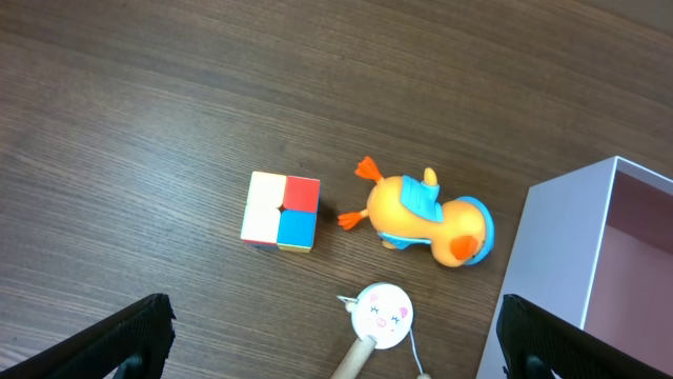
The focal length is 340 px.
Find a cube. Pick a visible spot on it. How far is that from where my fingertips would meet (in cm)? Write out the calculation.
Where the fingertips would meet: at (333, 311), depth ≈ 9.5 cm
Cube: at (298, 221), depth ≈ 23.8 cm
Forward = object depth - fingertip depth = 23.8 - 9.5 = 14.3 cm
Right of the fingertips ≈ -2.6 cm
Down from the fingertips ≈ -1.2 cm
Total distance = √(forward² + right² + down²) = √(14.3² + (-2.6)² + (-1.2)²) = 14.6 cm
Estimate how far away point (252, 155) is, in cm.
29.9
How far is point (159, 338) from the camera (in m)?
0.09
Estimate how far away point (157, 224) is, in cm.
27.4
